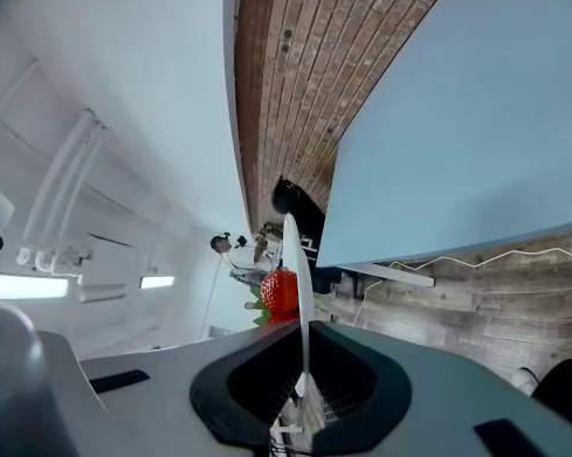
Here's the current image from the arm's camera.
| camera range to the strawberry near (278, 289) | 4.6 inches. |
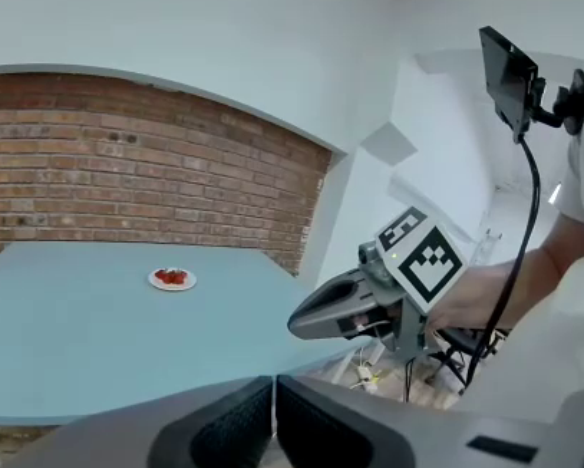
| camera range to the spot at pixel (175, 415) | 2.0 inches. |
